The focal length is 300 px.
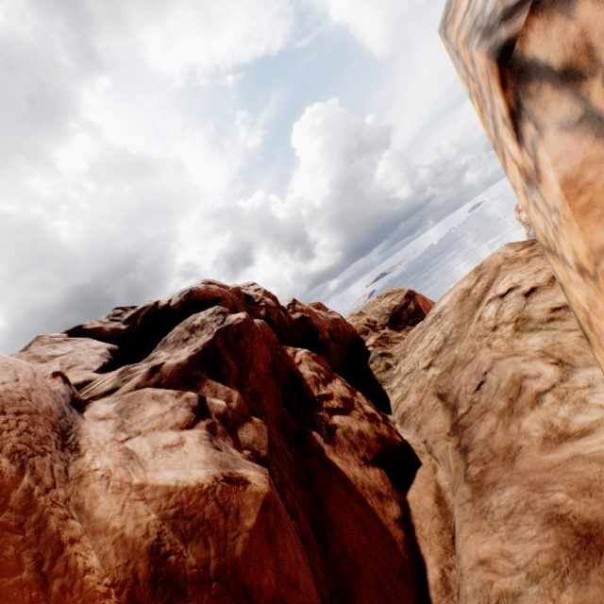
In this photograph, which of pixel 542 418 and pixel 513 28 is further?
pixel 542 418

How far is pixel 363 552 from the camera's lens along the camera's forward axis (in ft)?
20.0

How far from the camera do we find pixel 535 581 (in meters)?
4.20

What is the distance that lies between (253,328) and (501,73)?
937cm

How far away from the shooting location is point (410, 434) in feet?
39.8

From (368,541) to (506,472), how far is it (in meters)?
3.16

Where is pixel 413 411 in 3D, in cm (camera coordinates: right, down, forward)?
(467, 459, 1262)

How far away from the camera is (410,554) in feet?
21.4

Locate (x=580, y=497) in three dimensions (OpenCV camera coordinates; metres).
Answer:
(4.08, 2.86, 4.42)

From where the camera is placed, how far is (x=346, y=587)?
5.41m

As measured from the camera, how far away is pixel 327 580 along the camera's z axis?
5.36 meters

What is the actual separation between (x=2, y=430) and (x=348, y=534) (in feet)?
22.2

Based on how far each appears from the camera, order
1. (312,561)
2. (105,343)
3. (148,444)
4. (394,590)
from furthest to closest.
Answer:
(105,343), (394,590), (312,561), (148,444)

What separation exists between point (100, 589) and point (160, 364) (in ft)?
20.3

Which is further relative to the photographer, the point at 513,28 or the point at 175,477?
the point at 513,28

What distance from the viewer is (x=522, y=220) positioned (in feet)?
137

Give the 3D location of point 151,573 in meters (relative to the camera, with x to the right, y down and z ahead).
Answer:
(-0.84, 1.51, 1.68)

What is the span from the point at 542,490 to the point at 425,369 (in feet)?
29.2

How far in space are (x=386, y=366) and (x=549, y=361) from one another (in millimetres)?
11906

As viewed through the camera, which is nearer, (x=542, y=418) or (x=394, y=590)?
(x=394, y=590)

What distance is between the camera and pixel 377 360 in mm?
19281

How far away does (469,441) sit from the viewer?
26.0 feet

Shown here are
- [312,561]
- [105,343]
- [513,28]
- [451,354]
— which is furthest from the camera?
[451,354]
